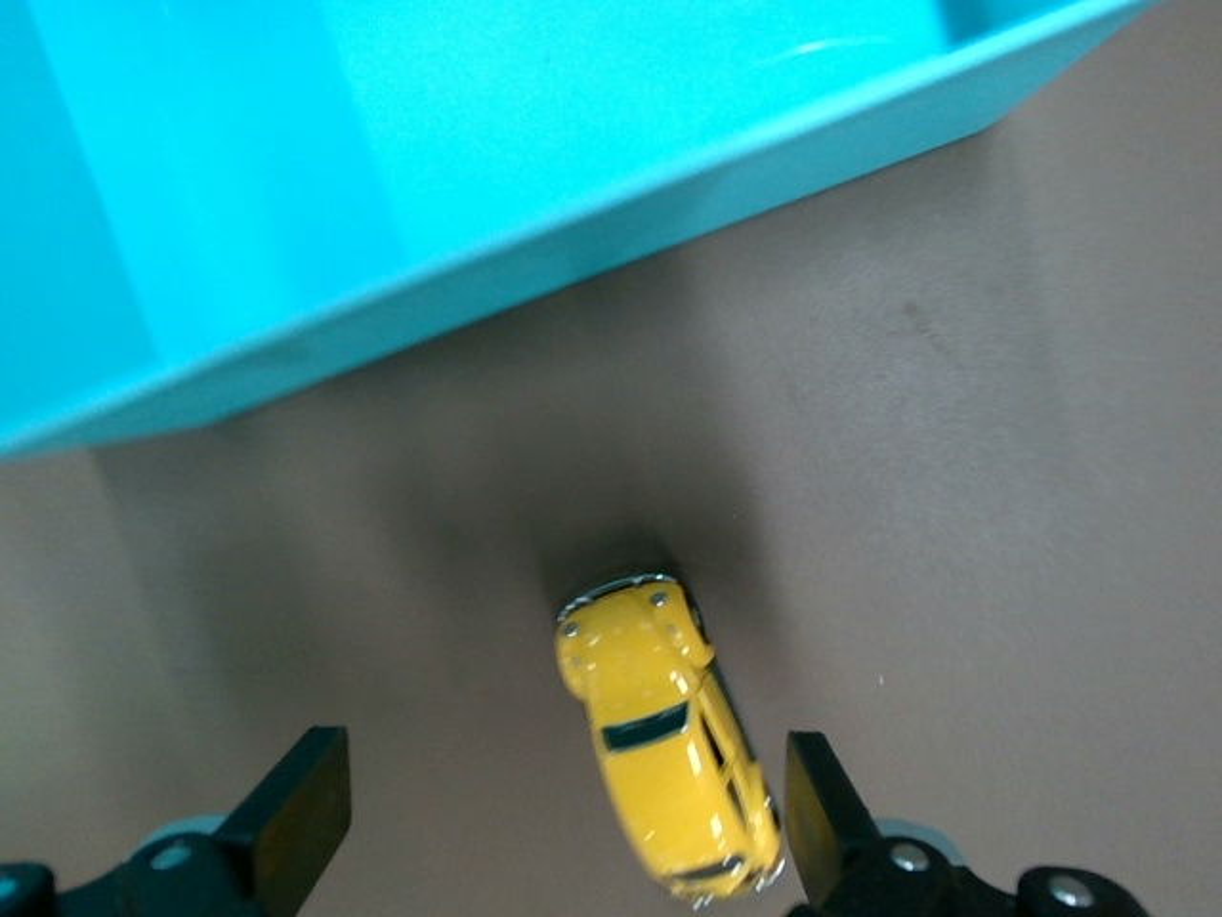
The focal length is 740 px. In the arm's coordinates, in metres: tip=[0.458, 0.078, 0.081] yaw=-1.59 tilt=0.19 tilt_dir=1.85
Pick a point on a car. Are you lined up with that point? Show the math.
Car: at (667, 738)
Where the gripper would land: (621, 641)
Error right in the image ~ 0.015 m
Error up in the image ~ -0.025 m
Image right, in the arm's axes = (cos(yaw), sin(yaw)) = (cos(-1.59), sin(-1.59)) = (-0.019, -1.000)
Image up, in the arm's axes = (-sin(yaw), cos(yaw)) = (1.000, -0.019)
Move = error right * image right + error up * image up = 0.015 * (-0.019, -1.000) + (-0.025) * (1.000, -0.019) = (-0.025, -0.015) m
New position = tip + move = (0.458, 0.078) + (-0.025, -0.015) = (0.433, 0.063) m
Length of the move = sqrt((-0.025)**2 + (-0.015)**2) = 0.029 m
Lined up (within 0.02 m)? 0.029 >= 0.02, so no
